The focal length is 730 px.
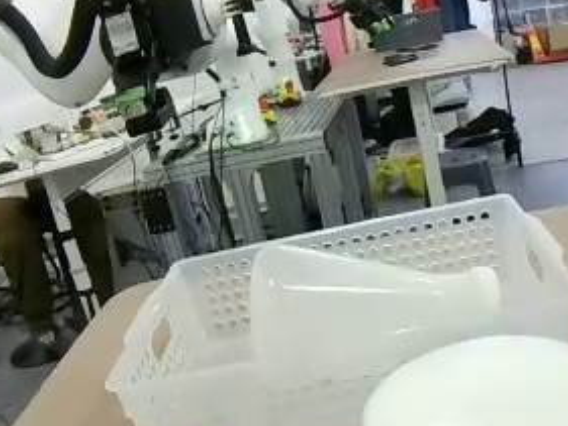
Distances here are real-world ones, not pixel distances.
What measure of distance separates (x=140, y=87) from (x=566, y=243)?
40.0 centimetres

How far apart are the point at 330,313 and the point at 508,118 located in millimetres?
3556

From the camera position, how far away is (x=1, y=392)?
8.884 feet

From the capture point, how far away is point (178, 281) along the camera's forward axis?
58.4 centimetres

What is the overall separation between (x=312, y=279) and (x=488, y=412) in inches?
14.14

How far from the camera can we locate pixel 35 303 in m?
2.778

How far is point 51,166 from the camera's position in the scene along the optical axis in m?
2.196

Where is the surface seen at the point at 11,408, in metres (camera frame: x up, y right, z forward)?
(-0.705, -1.052, 2.573)

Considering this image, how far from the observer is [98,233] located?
98.99 inches

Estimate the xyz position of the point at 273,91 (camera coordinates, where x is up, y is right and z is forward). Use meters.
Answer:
(0.415, -0.042, 2.498)

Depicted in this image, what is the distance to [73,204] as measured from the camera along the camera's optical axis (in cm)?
242.2

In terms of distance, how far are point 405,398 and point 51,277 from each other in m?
2.903

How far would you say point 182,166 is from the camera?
2.256 metres

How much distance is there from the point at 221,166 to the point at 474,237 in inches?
66.79

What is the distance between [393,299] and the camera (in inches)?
18.79

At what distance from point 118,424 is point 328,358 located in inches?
7.81

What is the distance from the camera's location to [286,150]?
2.117 metres

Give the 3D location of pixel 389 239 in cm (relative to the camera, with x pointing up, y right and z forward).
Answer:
(-2.1, 8.3, 57.5)
